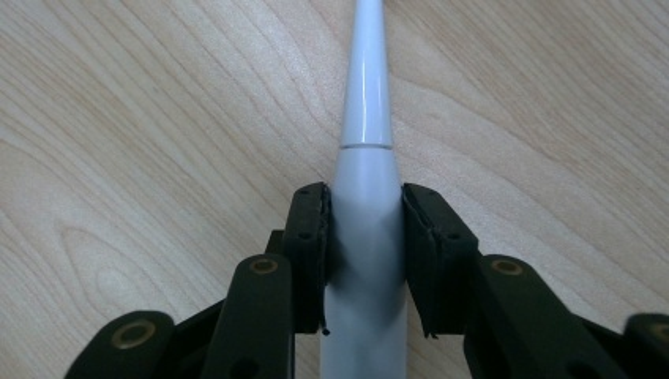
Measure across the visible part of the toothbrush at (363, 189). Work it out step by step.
Real size ≈ 1.7 cm
Edge pixels: (332, 189), (399, 189)
Apparent size = 399 - 332 = 67 px
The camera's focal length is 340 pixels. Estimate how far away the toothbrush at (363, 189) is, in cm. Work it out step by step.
Distance = focal length * real size / apparent size = 340 * 1.7 / 67 = 8.6 cm
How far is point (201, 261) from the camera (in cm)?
11.8
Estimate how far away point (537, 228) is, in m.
0.108
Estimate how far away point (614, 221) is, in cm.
10.6
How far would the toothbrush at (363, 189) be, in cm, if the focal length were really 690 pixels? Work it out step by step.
Distance = focal length * real size / apparent size = 690 * 1.7 / 67 = 17.5 cm
